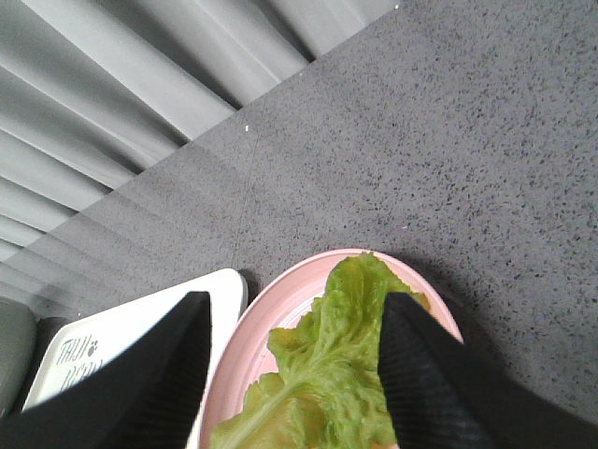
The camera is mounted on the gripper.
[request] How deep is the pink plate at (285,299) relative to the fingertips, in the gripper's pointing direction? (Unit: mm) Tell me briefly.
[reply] 192 millimeters forward.
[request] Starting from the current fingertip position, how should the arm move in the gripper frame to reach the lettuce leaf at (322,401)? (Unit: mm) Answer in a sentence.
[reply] Move 15 millimeters to the right, 131 millimeters down and 113 millimeters forward.
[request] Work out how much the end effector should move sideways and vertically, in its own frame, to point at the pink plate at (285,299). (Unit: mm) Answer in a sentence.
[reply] In the gripper frame, pointing the fingers straight at the pink plate at (285,299) calls for a shift of 8 millimeters to the left and 112 millimeters down.
